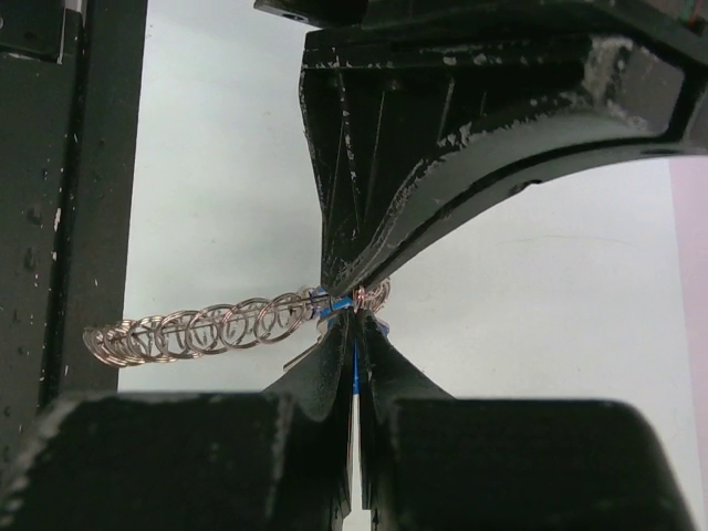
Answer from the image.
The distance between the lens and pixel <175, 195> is 0.32 meters.
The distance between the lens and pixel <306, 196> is 0.37 meters.
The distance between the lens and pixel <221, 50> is 0.35 meters.
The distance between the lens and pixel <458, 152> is 0.09 meters.
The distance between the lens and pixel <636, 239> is 0.57 meters.
